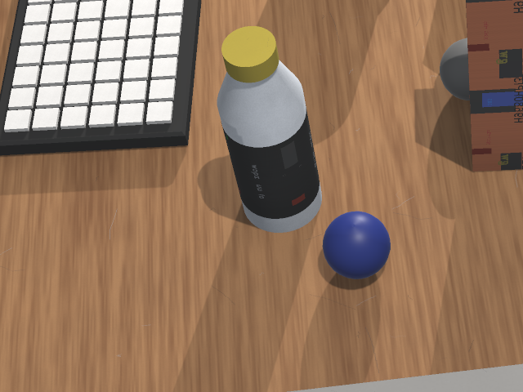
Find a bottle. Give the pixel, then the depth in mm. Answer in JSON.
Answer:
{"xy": [267, 133], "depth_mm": 813}

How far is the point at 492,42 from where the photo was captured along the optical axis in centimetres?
80.0

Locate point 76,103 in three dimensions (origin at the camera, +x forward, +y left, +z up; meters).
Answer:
(0.954, 0.122, 0.061)

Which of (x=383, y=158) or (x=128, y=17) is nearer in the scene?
(x=383, y=158)

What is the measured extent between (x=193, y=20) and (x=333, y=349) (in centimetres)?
27.2

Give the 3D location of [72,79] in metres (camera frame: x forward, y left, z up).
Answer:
(0.967, 0.126, 0.078)

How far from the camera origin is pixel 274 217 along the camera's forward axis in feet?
2.878

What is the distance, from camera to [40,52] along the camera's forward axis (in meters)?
0.986

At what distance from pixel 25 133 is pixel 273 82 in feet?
0.723

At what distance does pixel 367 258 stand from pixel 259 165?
8.2 cm

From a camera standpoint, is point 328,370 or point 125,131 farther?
point 125,131

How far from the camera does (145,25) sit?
987 millimetres

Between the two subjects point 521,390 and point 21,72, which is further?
point 21,72

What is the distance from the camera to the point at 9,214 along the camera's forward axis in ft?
3.046

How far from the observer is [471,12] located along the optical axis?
782mm

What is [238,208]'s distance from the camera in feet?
2.971

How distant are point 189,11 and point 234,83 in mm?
205

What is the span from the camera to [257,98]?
0.800 metres
